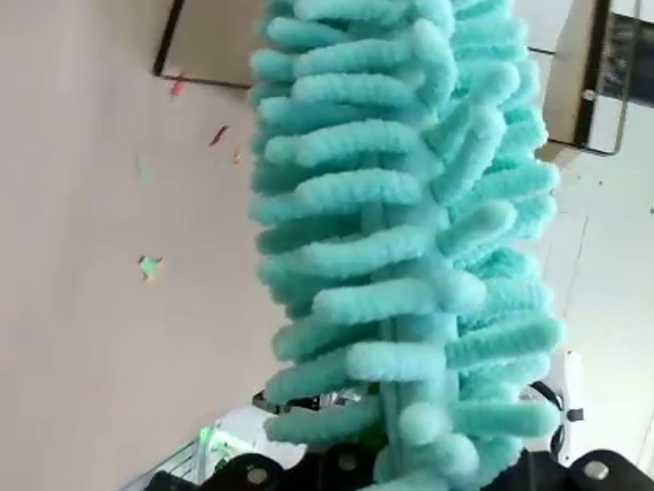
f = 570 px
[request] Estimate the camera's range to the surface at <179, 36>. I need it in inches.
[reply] 18.0
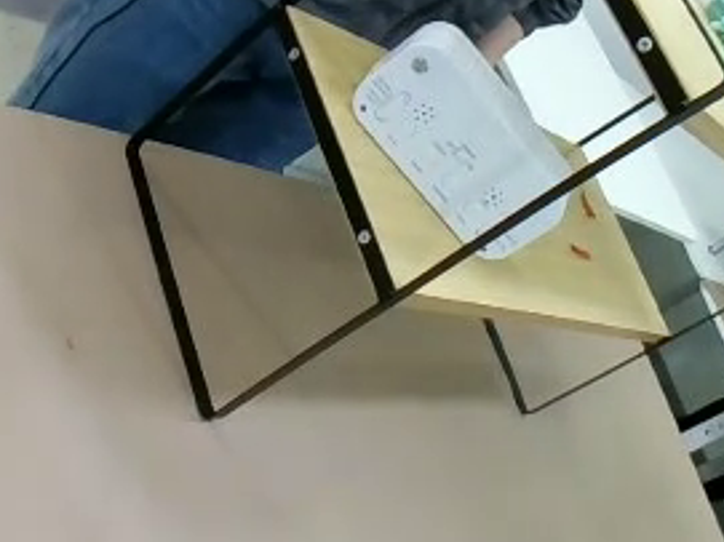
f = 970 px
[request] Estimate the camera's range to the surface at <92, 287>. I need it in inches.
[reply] 22.4
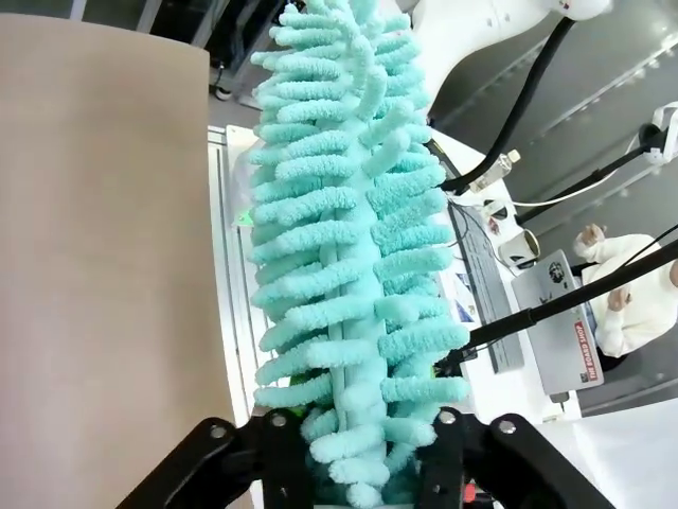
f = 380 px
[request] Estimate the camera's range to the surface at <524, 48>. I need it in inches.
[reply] 86.8
